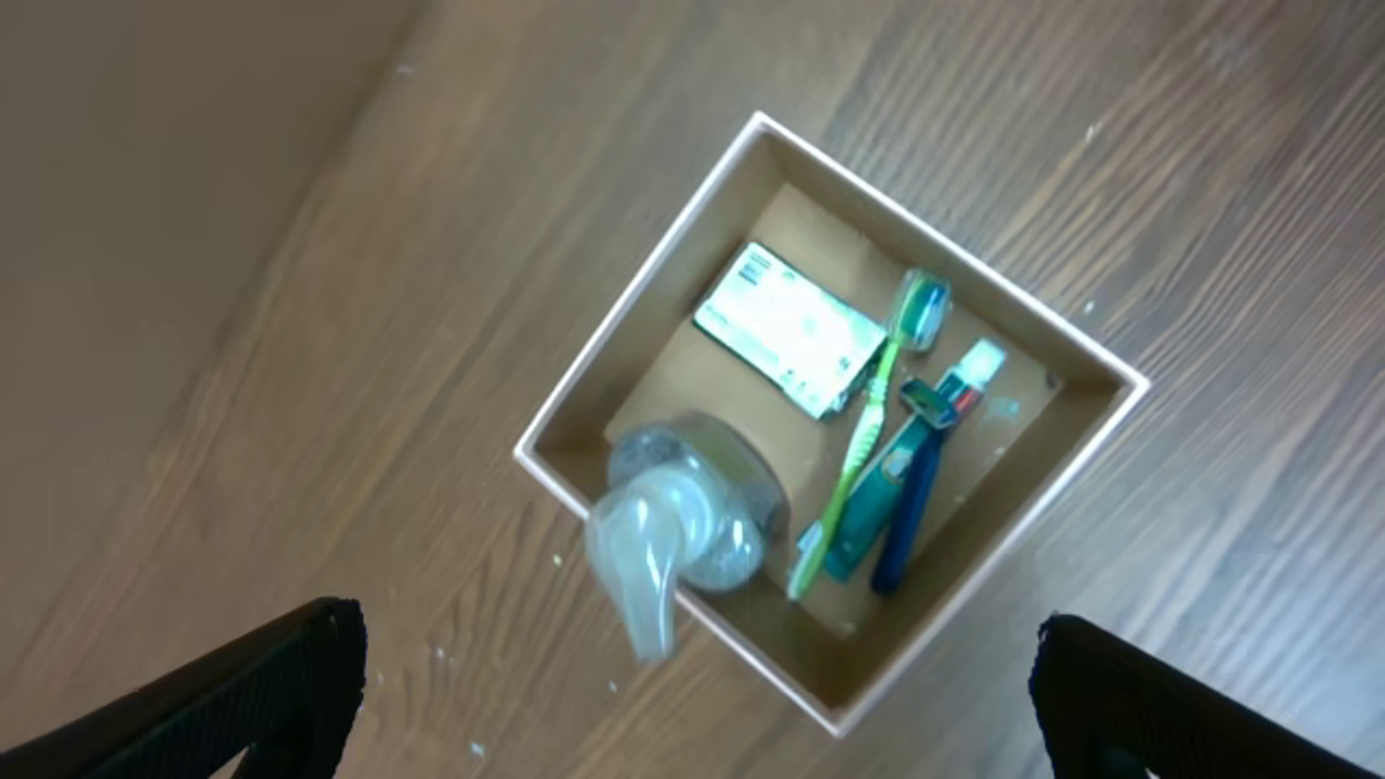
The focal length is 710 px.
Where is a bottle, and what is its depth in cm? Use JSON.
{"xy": [689, 509], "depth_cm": 27.0}
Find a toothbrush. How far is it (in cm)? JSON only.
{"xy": [920, 301], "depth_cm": 33.6}
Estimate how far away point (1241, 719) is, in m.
0.07
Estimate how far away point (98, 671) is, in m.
0.52
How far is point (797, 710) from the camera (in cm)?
39.3
